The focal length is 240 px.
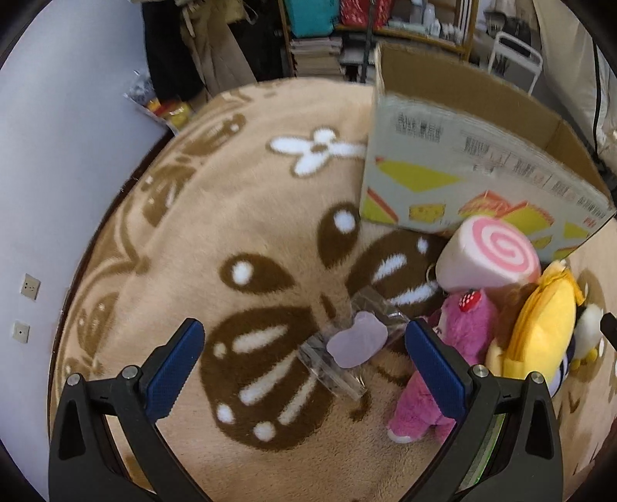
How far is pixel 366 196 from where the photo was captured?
0.549 feet

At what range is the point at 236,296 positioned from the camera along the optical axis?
17.9 centimetres

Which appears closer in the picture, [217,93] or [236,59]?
[236,59]

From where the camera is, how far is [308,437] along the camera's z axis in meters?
0.137

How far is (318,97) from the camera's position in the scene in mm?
298

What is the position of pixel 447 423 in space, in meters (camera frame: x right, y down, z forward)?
(0.091, 0.110, 0.102)

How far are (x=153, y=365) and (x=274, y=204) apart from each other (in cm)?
16.7

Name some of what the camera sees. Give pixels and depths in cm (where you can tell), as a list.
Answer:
- yellow plush (540, 332)
- pink swirl roll cushion (490, 255): 11.8 cm
- open cardboard box (471, 155): 10.3 cm
- wall (58, 193)
- pink plush bear (459, 340): 11.7 cm
- clear packet (357, 344)

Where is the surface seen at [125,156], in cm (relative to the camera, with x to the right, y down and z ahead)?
(-79.9, -42.4, 77.0)

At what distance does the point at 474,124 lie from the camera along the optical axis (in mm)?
85

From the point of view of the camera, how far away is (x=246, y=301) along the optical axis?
6.94 inches

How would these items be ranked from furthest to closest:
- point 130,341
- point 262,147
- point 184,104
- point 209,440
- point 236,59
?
1. point 184,104
2. point 236,59
3. point 262,147
4. point 130,341
5. point 209,440

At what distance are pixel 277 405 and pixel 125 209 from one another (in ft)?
1.015

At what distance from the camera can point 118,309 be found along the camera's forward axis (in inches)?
7.27

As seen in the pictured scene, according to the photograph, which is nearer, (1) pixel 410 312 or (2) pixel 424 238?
(1) pixel 410 312

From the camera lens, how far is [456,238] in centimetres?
13.5

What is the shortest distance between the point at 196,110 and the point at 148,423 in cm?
105.1

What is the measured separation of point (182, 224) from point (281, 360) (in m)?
0.161
